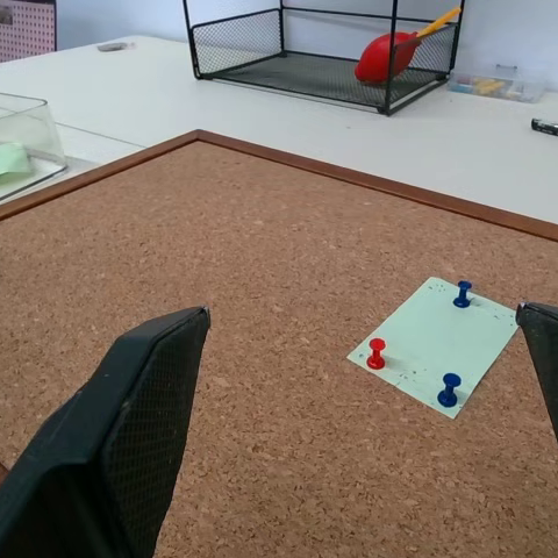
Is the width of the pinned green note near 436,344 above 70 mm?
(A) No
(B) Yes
A
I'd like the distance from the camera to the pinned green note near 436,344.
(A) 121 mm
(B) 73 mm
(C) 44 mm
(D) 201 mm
D
